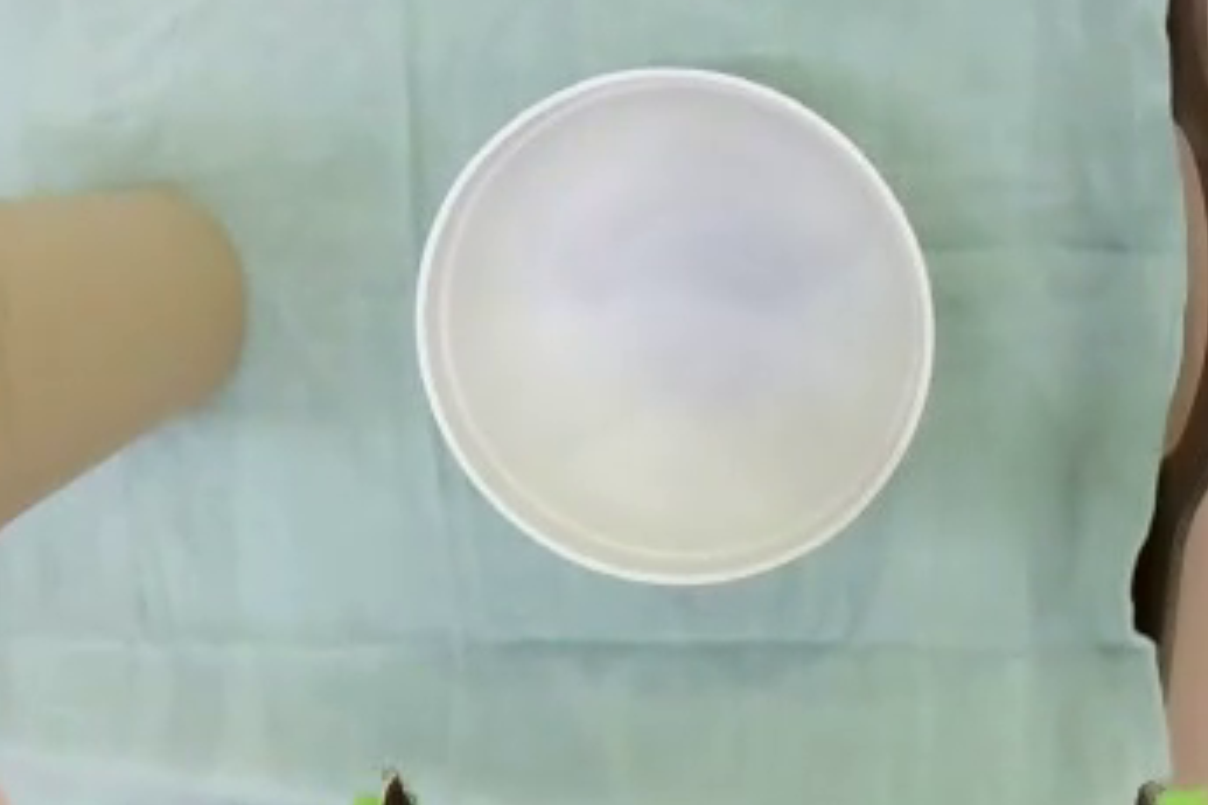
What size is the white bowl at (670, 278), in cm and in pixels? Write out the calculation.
Physical size ≈ 11.4 cm
Edge pixels: (418, 327), (933, 327)
Size in the image = 933 − 418 = 515 px
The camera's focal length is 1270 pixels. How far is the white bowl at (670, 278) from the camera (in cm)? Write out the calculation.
Distance from the camera = focal length × physical size / size in the image = 1270 × 11.4 / 515 = 28.1 cm
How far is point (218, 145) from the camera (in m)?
0.326
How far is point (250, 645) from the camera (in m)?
0.370
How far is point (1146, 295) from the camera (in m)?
0.305
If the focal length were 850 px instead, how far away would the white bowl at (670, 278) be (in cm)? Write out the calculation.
Distance from the camera = focal length × physical size / size in the image = 850 × 11.4 / 515 = 18.8 cm
